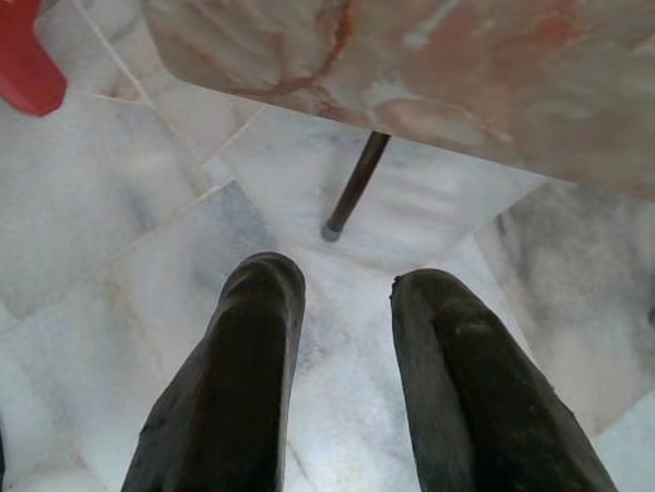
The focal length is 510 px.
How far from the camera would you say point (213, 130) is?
0.71m

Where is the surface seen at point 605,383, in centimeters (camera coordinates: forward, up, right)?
(71.4, -19.1, 38.3)

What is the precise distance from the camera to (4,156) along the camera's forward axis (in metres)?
0.68

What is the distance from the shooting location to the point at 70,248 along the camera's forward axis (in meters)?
0.67

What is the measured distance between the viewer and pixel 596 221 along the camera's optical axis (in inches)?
29.43

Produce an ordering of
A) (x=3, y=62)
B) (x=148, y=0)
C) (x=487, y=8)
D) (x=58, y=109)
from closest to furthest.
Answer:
(x=487, y=8) < (x=148, y=0) < (x=3, y=62) < (x=58, y=109)

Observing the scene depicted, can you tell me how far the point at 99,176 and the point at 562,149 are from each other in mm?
567

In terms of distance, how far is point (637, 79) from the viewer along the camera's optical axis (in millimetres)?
304

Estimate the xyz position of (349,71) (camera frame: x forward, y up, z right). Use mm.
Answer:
(364, 122, 15)

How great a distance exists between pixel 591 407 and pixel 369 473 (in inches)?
12.55

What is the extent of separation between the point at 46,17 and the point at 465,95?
0.64 m

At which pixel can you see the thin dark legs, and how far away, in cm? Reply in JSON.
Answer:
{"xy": [355, 190], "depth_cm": 58.7}

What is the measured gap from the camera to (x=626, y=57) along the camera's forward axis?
11.34 inches

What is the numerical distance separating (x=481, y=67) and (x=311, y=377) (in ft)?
1.52

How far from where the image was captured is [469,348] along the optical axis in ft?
0.22

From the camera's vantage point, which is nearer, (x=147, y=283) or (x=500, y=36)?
(x=500, y=36)

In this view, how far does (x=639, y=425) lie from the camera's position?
71.0 centimetres

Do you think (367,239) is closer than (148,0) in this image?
No
